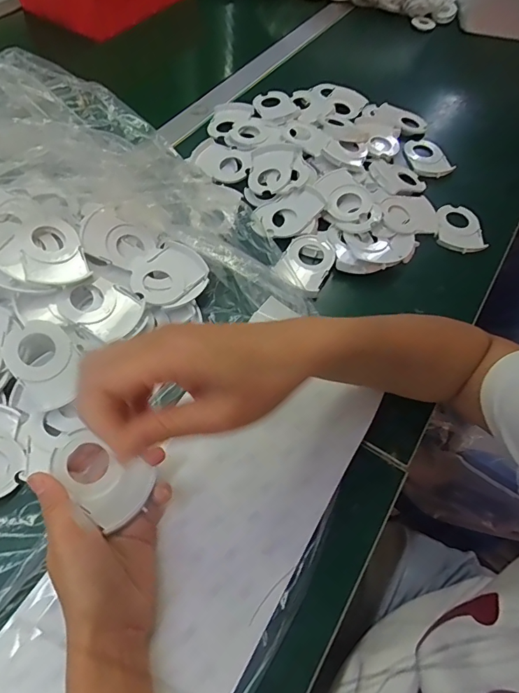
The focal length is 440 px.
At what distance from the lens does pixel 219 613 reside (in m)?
0.324

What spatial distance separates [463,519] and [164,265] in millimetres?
697

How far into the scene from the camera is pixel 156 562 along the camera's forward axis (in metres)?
0.332

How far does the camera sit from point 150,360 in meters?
0.217

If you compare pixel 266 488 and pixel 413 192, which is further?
pixel 413 192

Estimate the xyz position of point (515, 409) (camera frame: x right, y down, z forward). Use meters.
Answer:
(0.187, 0.046, 0.323)

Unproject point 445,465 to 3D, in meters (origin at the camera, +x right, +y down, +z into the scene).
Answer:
(0.306, 0.195, 0.726)

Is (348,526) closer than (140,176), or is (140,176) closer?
(348,526)

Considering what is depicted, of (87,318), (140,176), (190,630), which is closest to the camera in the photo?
(190,630)

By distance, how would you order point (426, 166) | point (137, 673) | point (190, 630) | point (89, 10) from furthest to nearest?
point (89, 10) → point (426, 166) → point (190, 630) → point (137, 673)

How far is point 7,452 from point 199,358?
0.249 m

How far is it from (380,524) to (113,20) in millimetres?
817

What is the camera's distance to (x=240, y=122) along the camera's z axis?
60.1 cm

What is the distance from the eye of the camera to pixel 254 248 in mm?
478

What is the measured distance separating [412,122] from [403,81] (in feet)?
0.869

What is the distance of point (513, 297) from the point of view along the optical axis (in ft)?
3.232

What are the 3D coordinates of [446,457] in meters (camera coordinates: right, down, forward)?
(0.302, 0.179, 0.712)

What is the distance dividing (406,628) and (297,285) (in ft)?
1.121

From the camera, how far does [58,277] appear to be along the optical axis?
0.401 metres

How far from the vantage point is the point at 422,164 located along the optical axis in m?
0.598

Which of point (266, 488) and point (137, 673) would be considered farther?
point (266, 488)

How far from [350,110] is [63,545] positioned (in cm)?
65.5

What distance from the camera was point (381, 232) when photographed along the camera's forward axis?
1.703 feet
